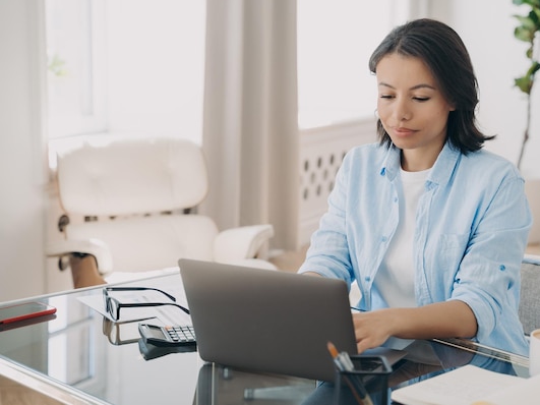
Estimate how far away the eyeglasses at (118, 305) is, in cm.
313.5
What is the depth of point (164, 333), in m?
2.930
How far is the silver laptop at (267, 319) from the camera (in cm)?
264.0
